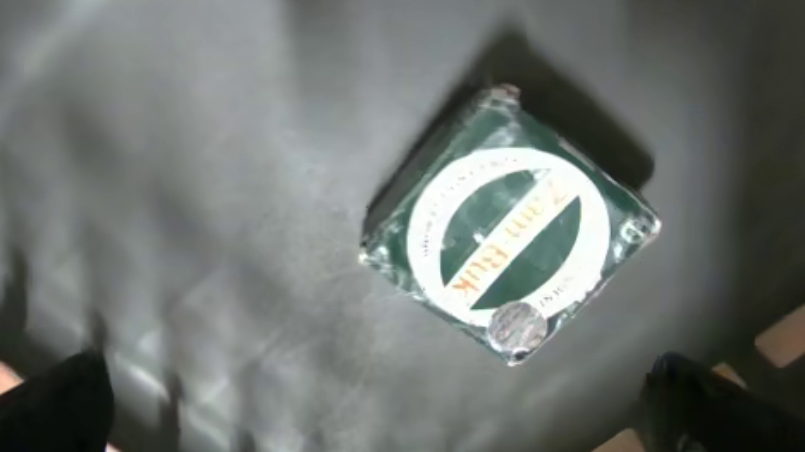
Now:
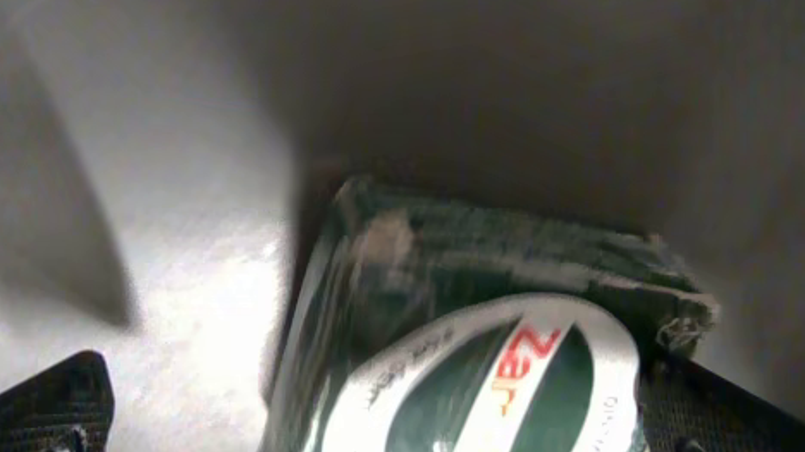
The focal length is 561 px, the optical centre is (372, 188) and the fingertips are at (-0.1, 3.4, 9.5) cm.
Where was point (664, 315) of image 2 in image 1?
[630, 213]
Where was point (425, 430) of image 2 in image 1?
[478, 216]
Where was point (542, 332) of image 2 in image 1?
[561, 190]
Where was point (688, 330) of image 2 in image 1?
[640, 232]
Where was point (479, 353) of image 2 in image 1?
[523, 181]
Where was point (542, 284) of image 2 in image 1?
[572, 157]
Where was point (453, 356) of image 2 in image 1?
[512, 175]
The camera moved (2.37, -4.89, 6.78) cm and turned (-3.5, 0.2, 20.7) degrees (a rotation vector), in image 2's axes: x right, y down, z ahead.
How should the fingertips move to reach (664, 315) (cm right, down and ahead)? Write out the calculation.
Same point in image 1: (630, 213)
Lens distortion: small
With the camera's turn undone = (630, 213) rotated by (3.5, -0.2, -20.7) degrees = (615, 87)
Shift in y = 87 - 315 = -228 px
Pixels from centre = 87 - 188 = -101 px
Depth = (focal length * move down - pixels from centre * move ahead) / shift = (561 * (-4.89) - (-101) * 6.78) / (-228) = (-2743.29 - (-684.78)) / (-228) = -2058.51 / (-228) = 9.0 cm
Right of the camera = (x - centre x) * depth / focal length = (664 - 372) * 9.0 / 561 = 4.7 cm
Down from the camera = (y - centre y) * depth / focal length = (315 - 188) * 9.0 / 561 = 2.0 cm
From the fingertips = (right, down, depth) - fingertips = (4.7, 2.0, 9.0) - (-0.1, 3.4, 9.5) = (4.8, -1.4, -0.5) cm
Would the fingertips close on that exact spot? maybe
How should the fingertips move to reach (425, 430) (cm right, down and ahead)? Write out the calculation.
Same point in image 1: (478, 216)
Lens distortion: small
With the camera's turn undone = (478, 216) rotated by (3.5, -0.2, -20.7) degrees = (473, 144)
Shift in y = 144 - 430 = -286 px
Pixels from centre = 144 - 188 = -44 px
Depth = (focal length * move down - pixels from centre * move ahead) / shift = (561 * (-4.89) - (-44) * 6.78) / (-286) = (-2743.29 - (-298.32)) / (-286) = -2444.97 / (-286) = 8.5 cm
Right of the camera = (x - centre x) * depth / focal length = (425 - 372) * 8.5 / 561 = 0.8 cm
Down from the camera = (y - centre y) * depth / focal length = (430 - 188) * 8.5 / 561 = 3.7 cm
From the fingertips = (right, down, depth) - fingertips = (0.8, 3.7, 8.5) - (-0.1, 3.4, 9.5) = (0.9, 0.3, -1.0) cm
Would the fingertips close on that exact spot? yes
